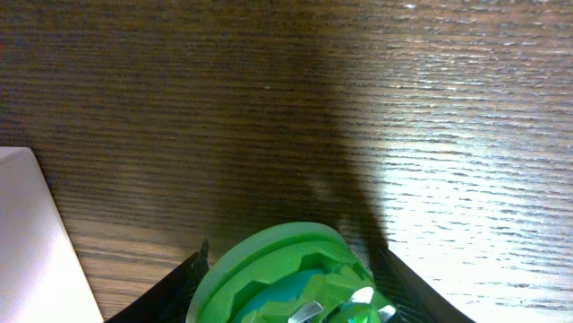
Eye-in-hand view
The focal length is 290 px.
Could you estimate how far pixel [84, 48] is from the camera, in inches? The camera is separated from pixel [84, 48] by 2.9 in.
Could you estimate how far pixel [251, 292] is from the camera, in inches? The camera is separated from pixel [251, 292] by 2.8 in.
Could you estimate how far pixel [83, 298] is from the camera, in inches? The camera is separated from pixel [83, 298] by 4.3 in.
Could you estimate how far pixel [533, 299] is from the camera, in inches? The camera is separated from pixel [533, 299] by 3.9 in.
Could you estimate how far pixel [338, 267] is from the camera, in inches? The camera is separated from pixel [338, 267] by 3.0 in.
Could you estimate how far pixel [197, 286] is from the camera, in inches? The camera is separated from pixel [197, 286] by 3.2 in.
